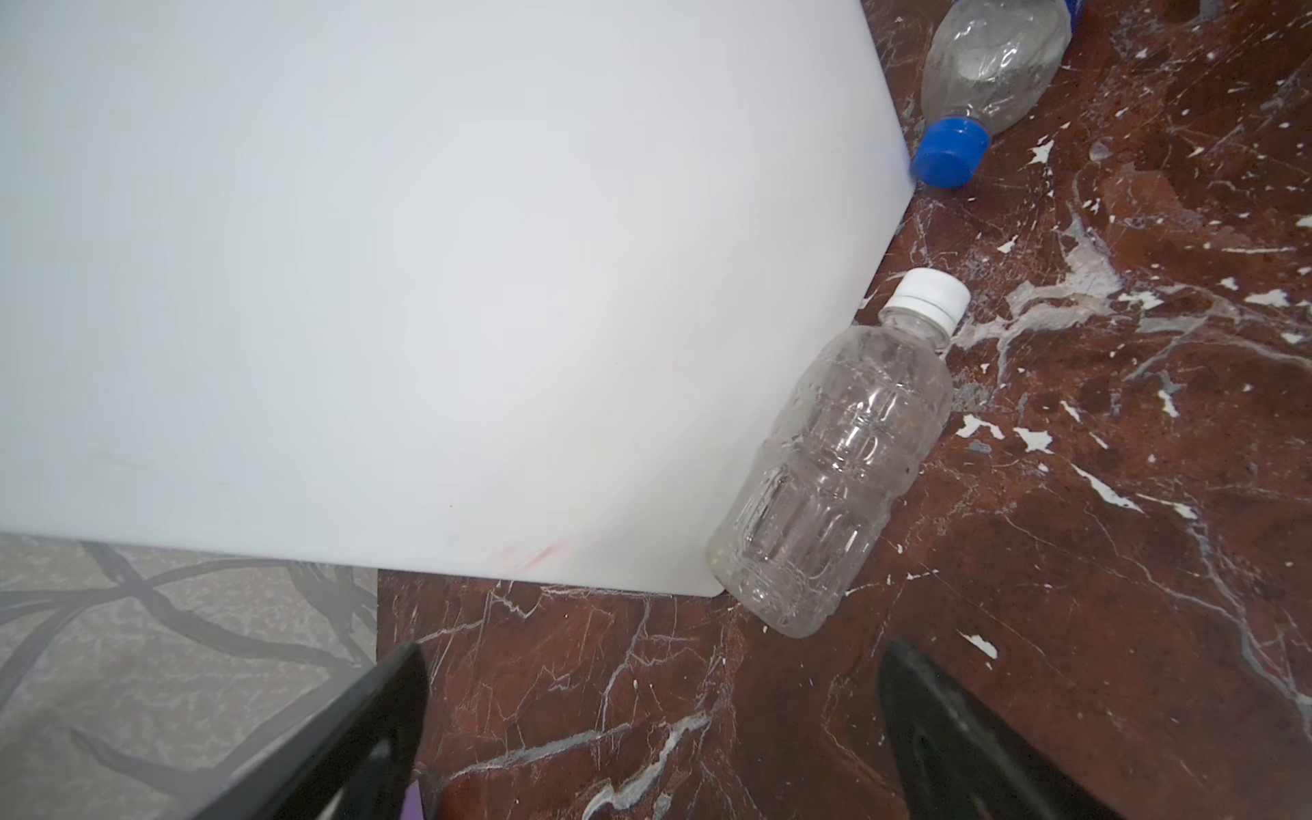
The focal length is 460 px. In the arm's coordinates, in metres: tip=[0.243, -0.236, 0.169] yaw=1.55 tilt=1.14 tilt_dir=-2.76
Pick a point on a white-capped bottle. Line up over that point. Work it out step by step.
White-capped bottle: pixel (831, 482)
Going straight down, the gripper lands at: (888, 682)
Offset right in the image ≈ 0.012 m, after correcting for the viewing angle (in raw pixels, the point is left of the landing spot)
Offset up in the image ≈ 0.066 m
Image right, in the arm's axes = (cos(yaw), sin(yaw)) = (cos(1.55), sin(1.55)) = (0.021, 1.000)
Image up, in the arm's axes = (-sin(yaw), cos(yaw)) = (-1.000, 0.021)
Move = offset right · image right + offset up · image up = 0.012 · (0.021, 1.000) + 0.066 · (-1.000, 0.021) = (-0.066, 0.013) m
Goal = tip + move = (0.243, -0.236) + (-0.066, 0.013) = (0.177, -0.223) m
Distance to move = √((-0.066)² + 0.013²) = 0.067 m
Lined up before the move (within 0.02 m)? 0.067 ≥ 0.02, so no
